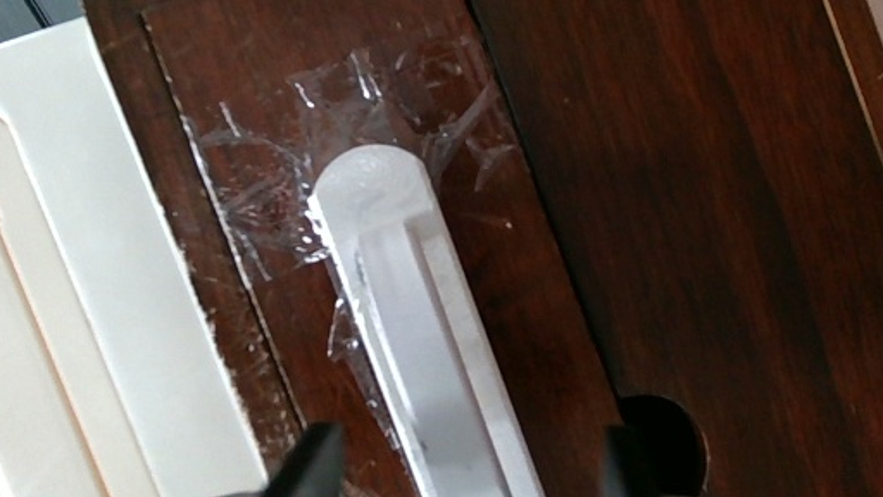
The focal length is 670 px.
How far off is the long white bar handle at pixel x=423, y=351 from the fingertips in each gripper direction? Approximately 0.9 cm to the left, 1.6 cm up and 0.2 cm forward.
